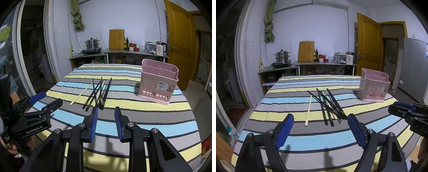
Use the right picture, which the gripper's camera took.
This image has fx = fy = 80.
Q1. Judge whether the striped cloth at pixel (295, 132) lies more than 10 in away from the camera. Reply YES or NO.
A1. NO

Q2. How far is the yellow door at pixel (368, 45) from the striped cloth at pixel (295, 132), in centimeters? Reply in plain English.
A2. The distance of the yellow door at pixel (368, 45) from the striped cloth at pixel (295, 132) is about 193.2 cm.

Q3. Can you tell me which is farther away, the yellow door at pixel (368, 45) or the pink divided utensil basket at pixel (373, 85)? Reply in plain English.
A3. Comparing the pink divided utensil basket at pixel (373, 85) and the yellow door at pixel (368, 45), the more distant object is the yellow door.

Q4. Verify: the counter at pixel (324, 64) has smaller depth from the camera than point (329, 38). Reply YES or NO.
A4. YES

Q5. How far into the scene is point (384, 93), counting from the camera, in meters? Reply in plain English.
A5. From the lens, point (384, 93) is about 0.312 m away.

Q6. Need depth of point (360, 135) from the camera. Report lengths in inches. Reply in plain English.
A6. The distance from the camera to point (360, 135) is 2.6 in.

